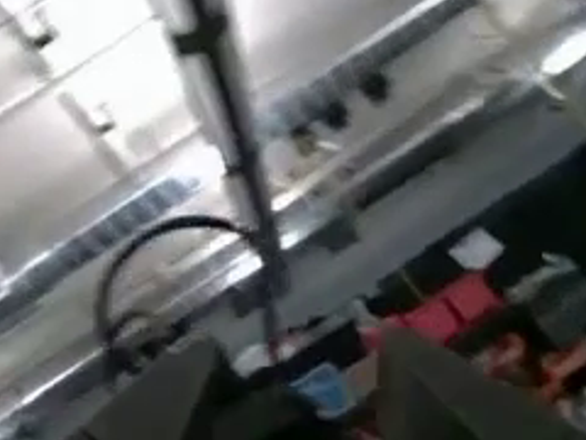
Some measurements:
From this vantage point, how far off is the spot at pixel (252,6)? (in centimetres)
339.4
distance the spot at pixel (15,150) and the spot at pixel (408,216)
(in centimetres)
240.7
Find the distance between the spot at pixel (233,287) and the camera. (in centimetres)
491.2
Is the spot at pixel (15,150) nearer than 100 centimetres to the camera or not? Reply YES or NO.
NO
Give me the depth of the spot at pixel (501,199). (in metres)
4.642
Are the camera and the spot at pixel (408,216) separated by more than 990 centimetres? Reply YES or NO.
NO
